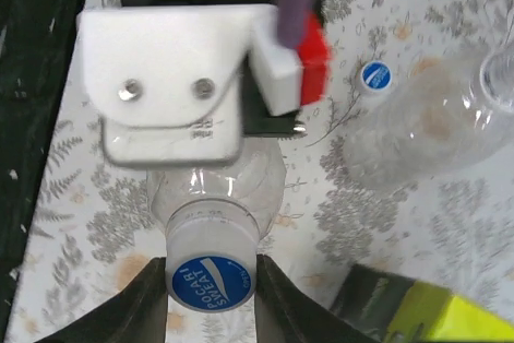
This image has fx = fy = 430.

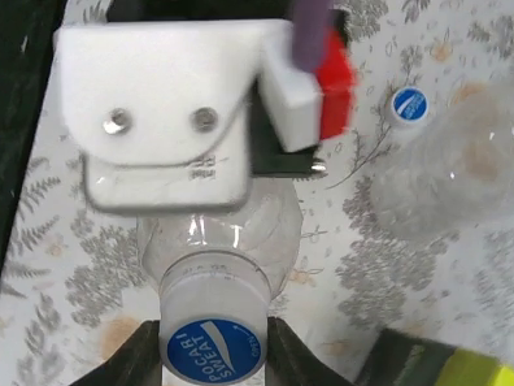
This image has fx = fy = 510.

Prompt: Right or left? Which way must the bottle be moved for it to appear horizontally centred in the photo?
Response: Left.

